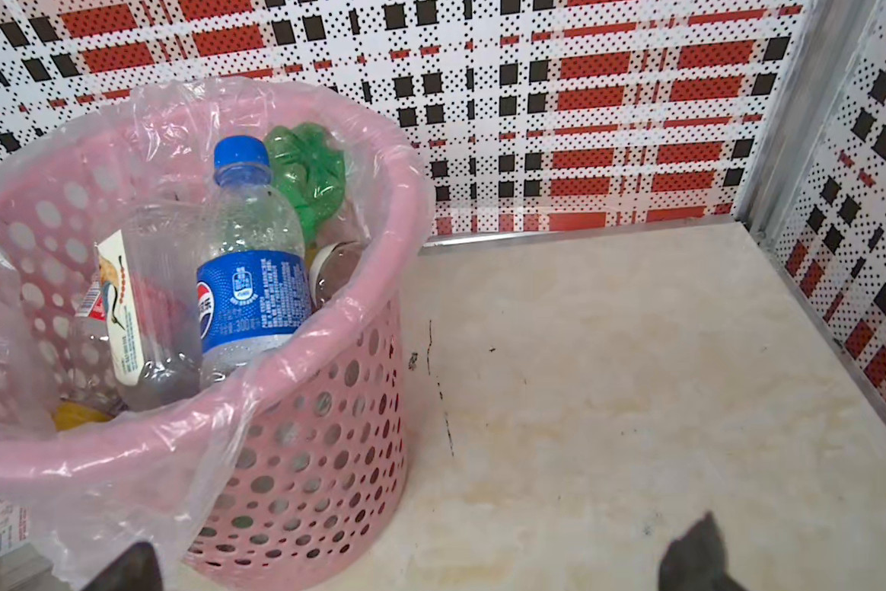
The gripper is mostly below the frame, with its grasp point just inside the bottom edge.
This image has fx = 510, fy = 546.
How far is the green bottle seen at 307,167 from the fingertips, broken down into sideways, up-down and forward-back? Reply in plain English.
Looks like 6.0 centimetres to the left, 0.9 centimetres up and 24.6 centimetres forward.
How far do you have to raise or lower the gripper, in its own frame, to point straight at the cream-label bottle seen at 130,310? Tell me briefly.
Move the gripper 4.3 centimetres down.
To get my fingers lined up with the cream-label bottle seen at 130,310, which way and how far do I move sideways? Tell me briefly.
Estimate: 14.5 centimetres to the left.
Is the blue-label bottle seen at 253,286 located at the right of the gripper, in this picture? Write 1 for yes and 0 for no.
0
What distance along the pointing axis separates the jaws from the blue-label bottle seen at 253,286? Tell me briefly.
That'd be 16.3 centimetres.
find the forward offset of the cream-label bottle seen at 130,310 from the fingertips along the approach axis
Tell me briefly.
About 17.2 centimetres.
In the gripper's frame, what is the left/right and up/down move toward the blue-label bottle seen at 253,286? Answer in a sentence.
It's 7.5 centimetres to the left and 2.5 centimetres down in the gripper's frame.
